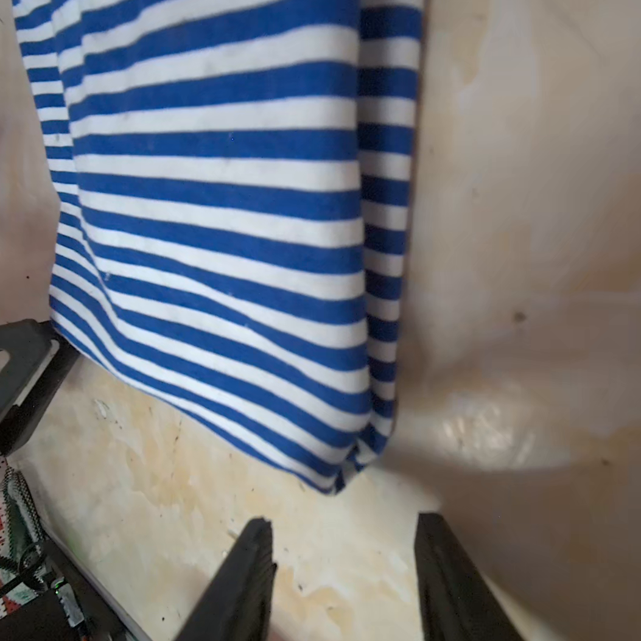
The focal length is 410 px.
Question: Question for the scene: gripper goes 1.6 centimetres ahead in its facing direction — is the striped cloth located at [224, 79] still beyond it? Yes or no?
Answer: Yes.

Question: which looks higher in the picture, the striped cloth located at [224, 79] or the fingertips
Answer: The striped cloth located at [224, 79].

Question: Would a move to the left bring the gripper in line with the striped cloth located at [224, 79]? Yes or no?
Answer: Yes.

